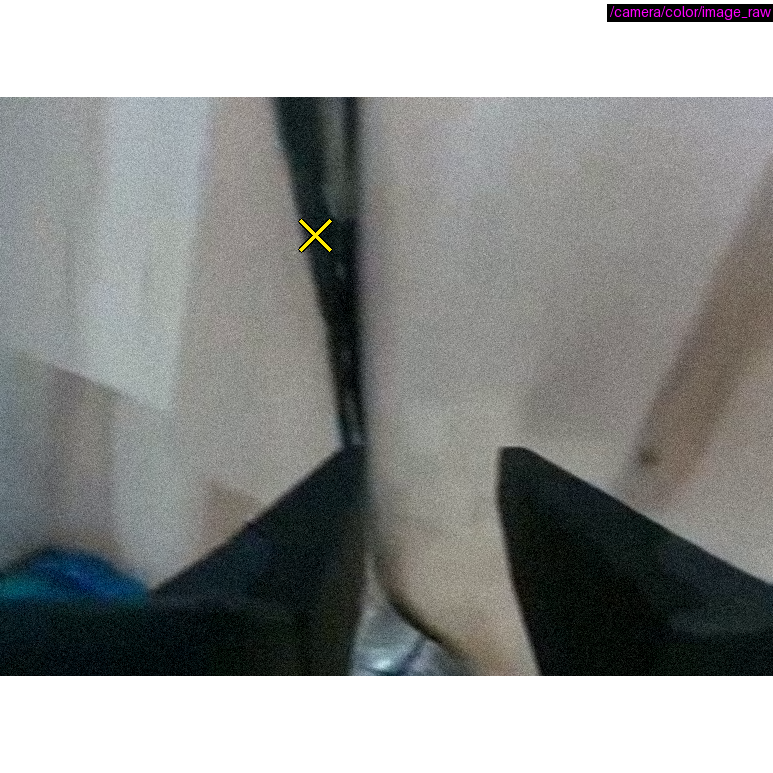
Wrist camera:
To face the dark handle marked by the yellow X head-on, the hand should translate 2.1 cm left and 3.7 cm up.
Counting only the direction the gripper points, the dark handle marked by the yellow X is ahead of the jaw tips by 1.9 cm.
